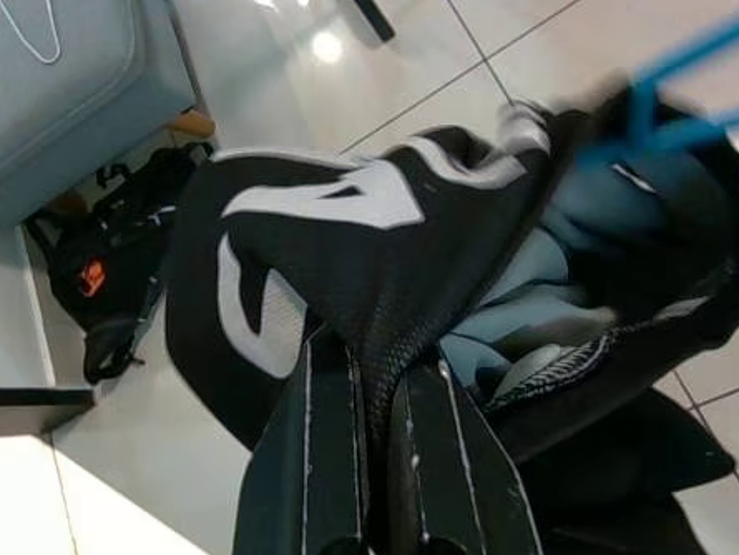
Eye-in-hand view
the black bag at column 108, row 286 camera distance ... 110 centimeters
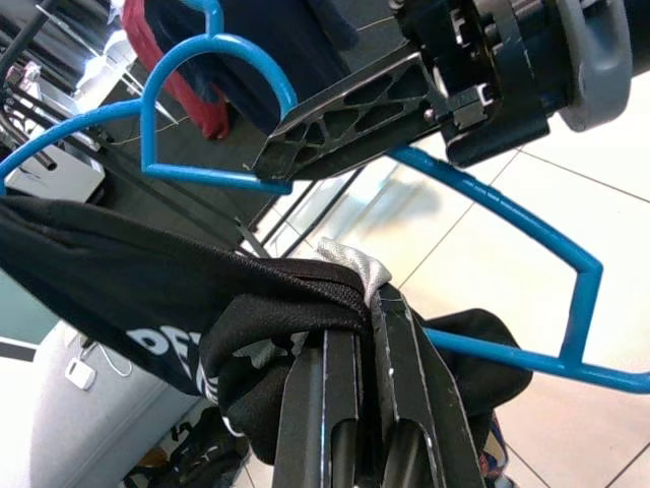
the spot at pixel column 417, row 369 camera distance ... 7 centimeters
